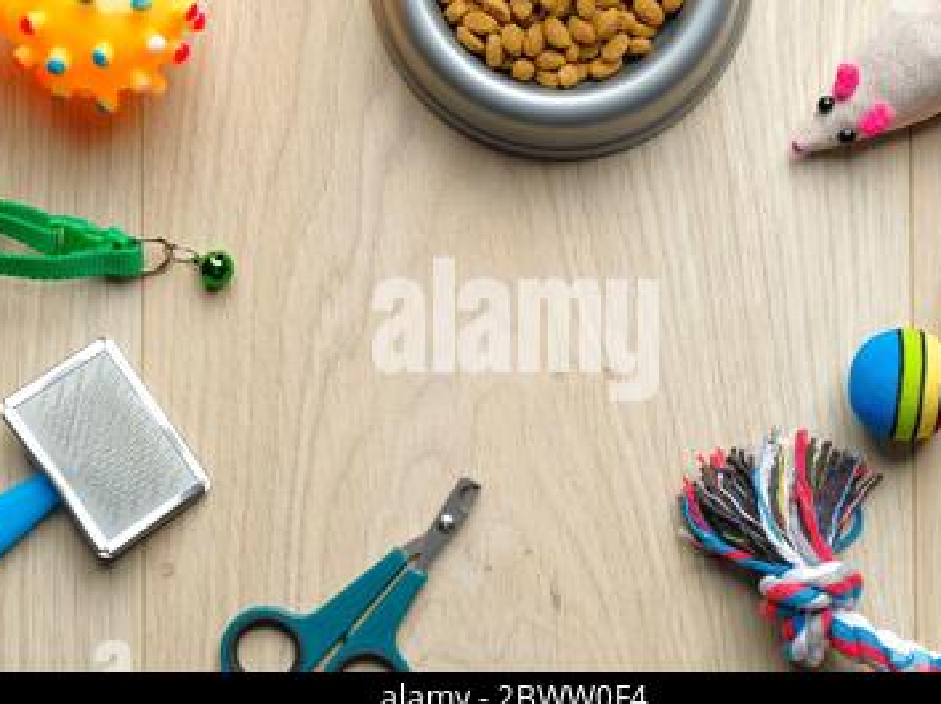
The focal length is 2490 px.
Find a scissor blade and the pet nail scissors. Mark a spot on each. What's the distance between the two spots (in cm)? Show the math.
Scissor blade: at (445, 524), depth: about 86.3 cm
Pet nail scissors: at (360, 607), depth: about 86.1 cm
Gap across the image: about 4.1 cm
Depth gap = 86.3 - 86.1 = 0.2 cm
Straight-line distance = sqrt(gap across the image^2 + depth gap^2) = sqrt(4.1^2 + 0.2^2) = 4.1 cm
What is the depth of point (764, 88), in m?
0.88
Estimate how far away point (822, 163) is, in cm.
87.8
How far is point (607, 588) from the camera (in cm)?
86.9
